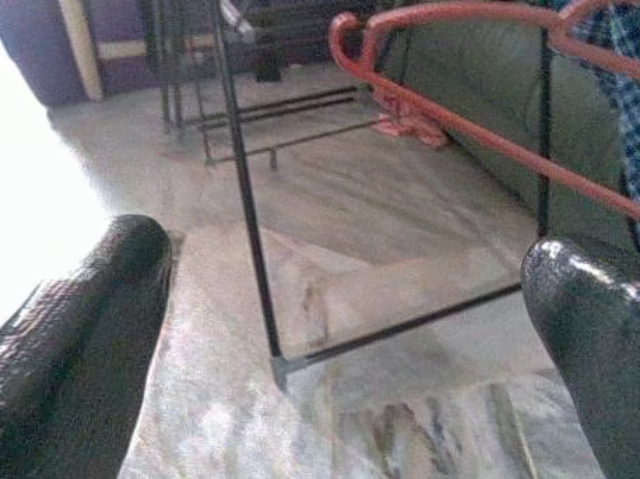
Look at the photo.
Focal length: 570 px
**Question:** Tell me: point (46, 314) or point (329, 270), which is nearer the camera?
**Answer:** point (46, 314)

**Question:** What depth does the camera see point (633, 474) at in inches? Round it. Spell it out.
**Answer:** three inches

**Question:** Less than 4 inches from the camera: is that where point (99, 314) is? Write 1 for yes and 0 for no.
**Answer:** 1

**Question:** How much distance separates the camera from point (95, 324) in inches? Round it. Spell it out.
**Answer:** three inches

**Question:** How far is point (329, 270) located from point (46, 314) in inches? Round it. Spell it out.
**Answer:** forty-one inches

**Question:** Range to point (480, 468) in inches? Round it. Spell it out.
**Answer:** thirty-three inches

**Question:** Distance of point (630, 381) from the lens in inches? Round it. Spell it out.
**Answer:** three inches

